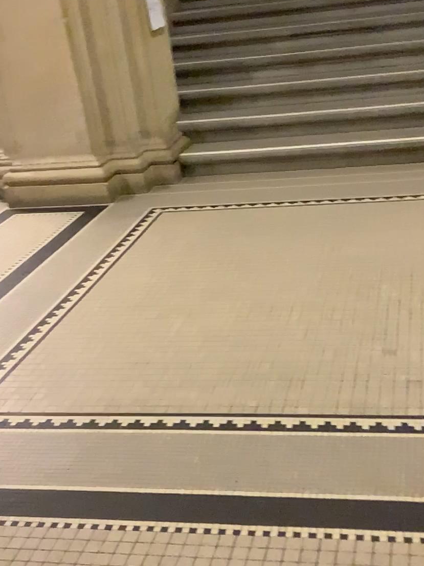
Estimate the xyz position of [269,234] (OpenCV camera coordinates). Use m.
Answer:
(0.30, -0.25, 4.27)

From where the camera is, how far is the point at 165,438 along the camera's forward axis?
258cm

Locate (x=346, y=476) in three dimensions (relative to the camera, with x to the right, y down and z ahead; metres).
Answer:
(0.38, 0.54, 2.27)

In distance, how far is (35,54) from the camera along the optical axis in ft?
16.6

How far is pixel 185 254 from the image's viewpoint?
4.14m

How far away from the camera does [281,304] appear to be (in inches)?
135

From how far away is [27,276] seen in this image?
4.13 meters

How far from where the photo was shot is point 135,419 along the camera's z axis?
8.90 ft

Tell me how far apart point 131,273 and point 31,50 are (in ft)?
6.17

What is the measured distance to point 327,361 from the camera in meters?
2.90

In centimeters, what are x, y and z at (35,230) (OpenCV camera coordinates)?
(-104, -31, 486)

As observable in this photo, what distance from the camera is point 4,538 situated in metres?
2.23

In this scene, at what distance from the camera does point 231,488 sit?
7.54 feet
